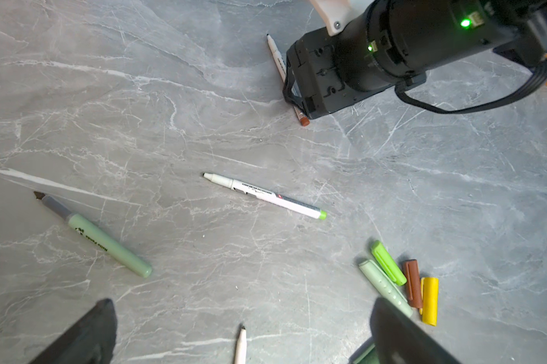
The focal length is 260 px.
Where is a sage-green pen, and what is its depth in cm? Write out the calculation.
Position in the image: (101, 238)
Endpoints: (34, 191), (150, 274)
Apparent span = sqrt((150 - 34)^2 + (274 - 191)^2) = 143 px
Physical span ≈ 12.3 cm
Depth = focal length * physical span / apparent span = 260 * 12.3 / 143 = 22.4 cm
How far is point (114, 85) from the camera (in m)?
0.284
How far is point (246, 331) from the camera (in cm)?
22.4
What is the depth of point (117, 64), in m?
0.294
